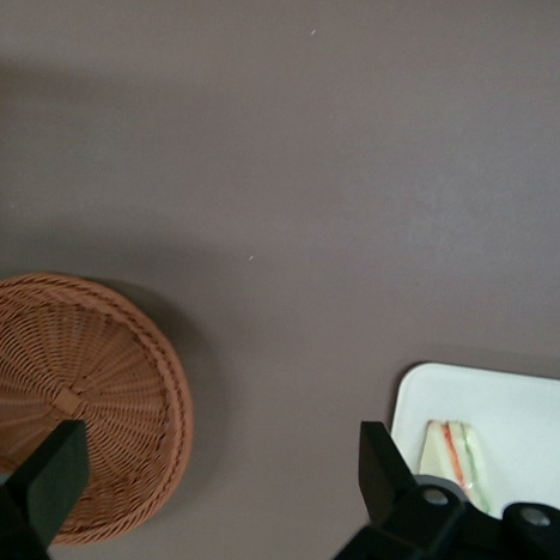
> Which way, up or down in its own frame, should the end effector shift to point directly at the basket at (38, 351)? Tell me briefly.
Move the gripper down.
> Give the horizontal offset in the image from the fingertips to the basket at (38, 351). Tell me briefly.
Roughly 0.23 metres to the left for the basket.
